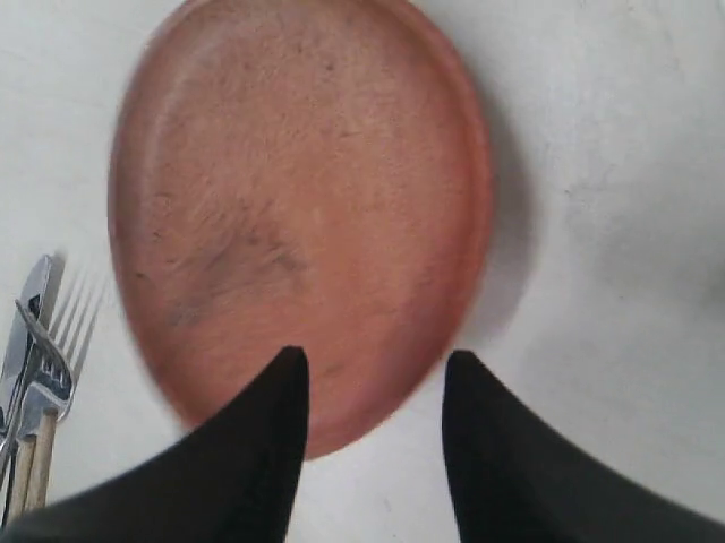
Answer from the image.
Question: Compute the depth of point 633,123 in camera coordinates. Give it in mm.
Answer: I'd say 150 millimeters.

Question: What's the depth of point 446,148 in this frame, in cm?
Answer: I'd say 15.9 centimeters.

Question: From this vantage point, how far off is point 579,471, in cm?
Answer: The depth is 7.2 centimeters.

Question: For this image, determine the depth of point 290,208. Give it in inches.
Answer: Maybe 7.2 inches.

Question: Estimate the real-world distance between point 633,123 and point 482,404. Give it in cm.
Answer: Somewhere around 9.8 centimeters.

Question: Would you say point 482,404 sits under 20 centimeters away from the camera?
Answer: yep

